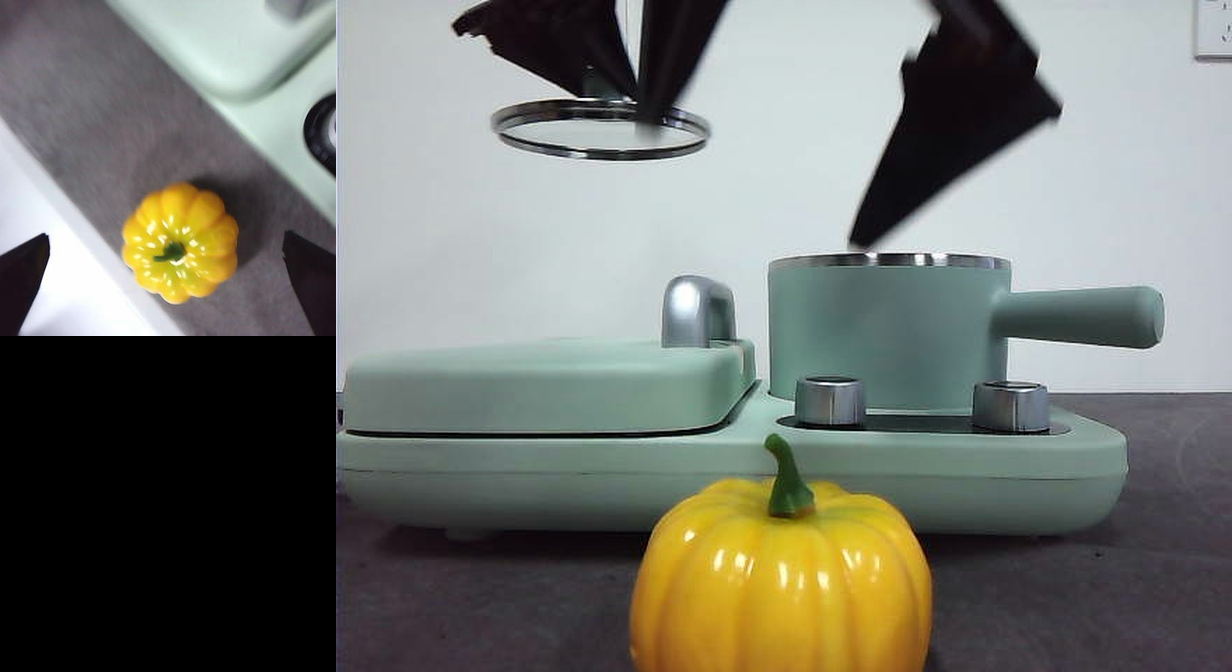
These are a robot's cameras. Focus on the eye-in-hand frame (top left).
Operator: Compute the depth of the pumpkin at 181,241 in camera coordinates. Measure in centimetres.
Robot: 21.4
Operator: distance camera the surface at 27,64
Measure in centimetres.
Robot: 29.9
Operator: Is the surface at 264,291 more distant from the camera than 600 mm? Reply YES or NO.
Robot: NO
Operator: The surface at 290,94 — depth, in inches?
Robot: 7.5
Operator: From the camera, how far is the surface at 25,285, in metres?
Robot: 0.105
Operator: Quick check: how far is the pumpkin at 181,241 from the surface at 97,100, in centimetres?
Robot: 14.8
